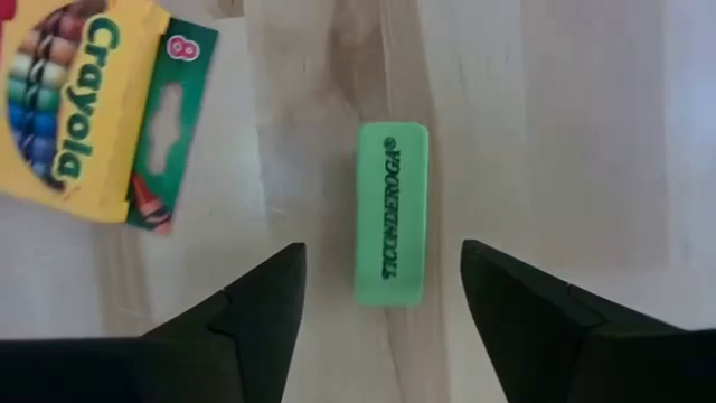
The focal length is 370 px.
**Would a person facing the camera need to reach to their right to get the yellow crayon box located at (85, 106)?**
yes

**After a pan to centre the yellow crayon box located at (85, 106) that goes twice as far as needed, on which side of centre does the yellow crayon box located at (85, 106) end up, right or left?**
right

